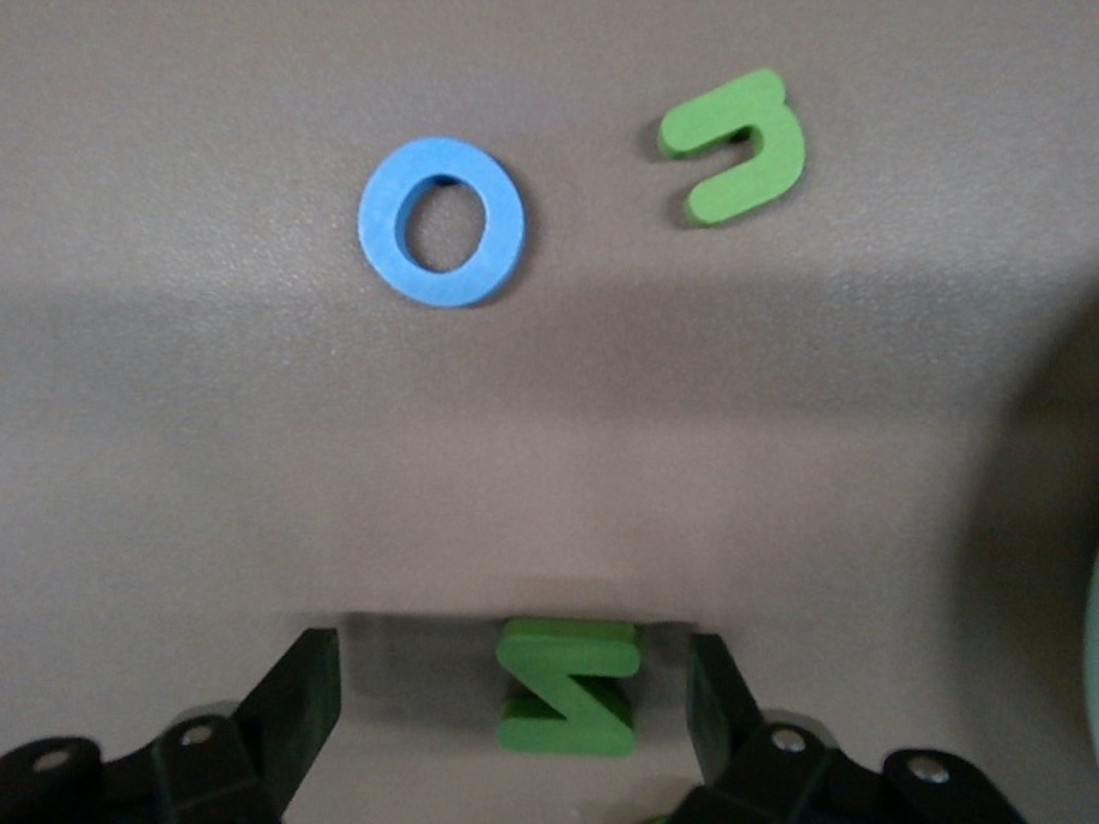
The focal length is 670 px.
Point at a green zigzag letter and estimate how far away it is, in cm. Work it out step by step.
Location: (567, 661)
Edge pixels: (564, 752), (569, 620)
Size in the image = √((569 − 564)² + (752 − 620)²) = 132 px
Actual size ≈ 3.0 cm
Distance from the camera = focal length × actual size ÷ size in the image = 670 × 3.0 ÷ 132 = 15.2 cm
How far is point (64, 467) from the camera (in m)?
0.151
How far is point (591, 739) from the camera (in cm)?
14.8
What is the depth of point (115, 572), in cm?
15.5
